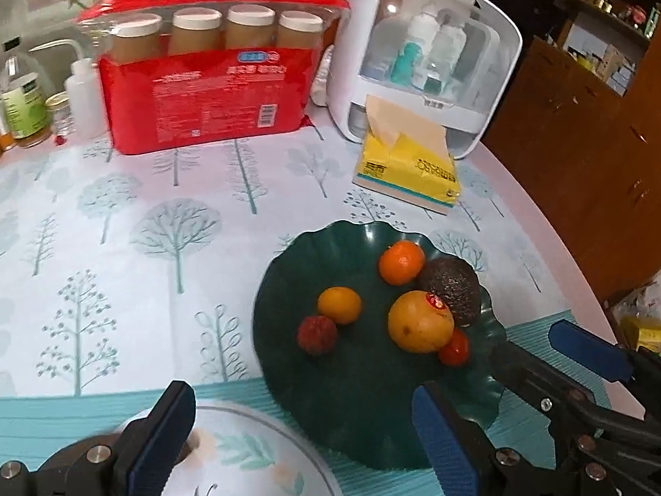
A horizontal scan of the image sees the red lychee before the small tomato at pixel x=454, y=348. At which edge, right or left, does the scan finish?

Right.

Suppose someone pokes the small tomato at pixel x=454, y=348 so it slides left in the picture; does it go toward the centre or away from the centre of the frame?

Toward the centre.

